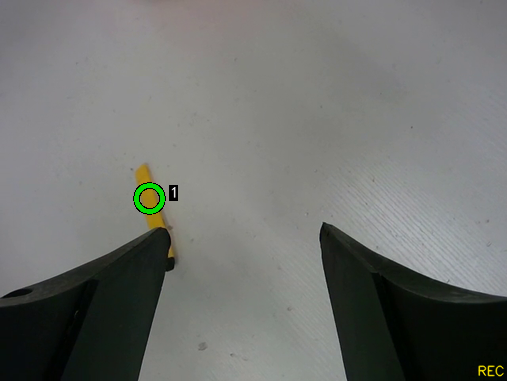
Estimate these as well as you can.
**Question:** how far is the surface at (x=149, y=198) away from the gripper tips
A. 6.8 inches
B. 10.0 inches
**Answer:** A.

